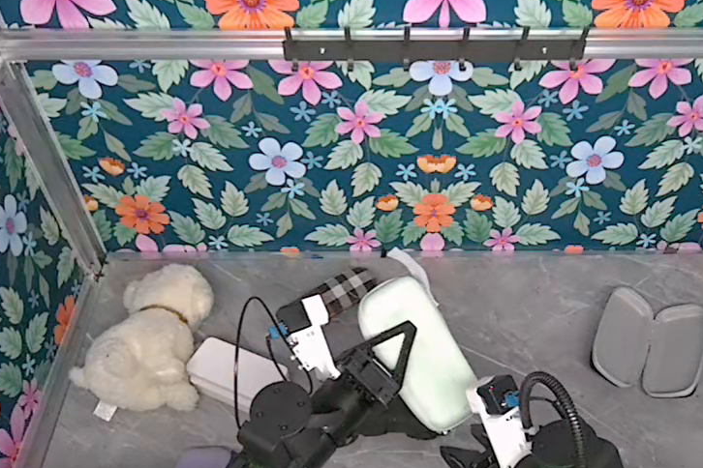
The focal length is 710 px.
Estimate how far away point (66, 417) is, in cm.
103.7
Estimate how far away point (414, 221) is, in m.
1.215
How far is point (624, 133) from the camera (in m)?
1.091
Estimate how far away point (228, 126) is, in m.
1.072
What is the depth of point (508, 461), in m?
0.706
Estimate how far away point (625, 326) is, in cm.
112.9
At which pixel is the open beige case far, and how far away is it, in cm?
(662, 351), 109.8 cm
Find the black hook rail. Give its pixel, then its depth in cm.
(408, 49), 94.8 cm
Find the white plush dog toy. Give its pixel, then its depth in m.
(137, 359), 0.981 m
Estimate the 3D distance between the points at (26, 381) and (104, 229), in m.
0.300
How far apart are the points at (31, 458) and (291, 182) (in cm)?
57.1
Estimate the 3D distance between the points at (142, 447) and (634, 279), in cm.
82.2
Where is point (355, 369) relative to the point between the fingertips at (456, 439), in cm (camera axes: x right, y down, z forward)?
-10.8, -8.5, -9.5
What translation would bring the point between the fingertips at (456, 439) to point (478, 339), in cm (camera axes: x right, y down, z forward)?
6.3, -10.4, 32.5
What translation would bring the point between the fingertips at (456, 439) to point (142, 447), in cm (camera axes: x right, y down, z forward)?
-42.6, 4.5, 20.2
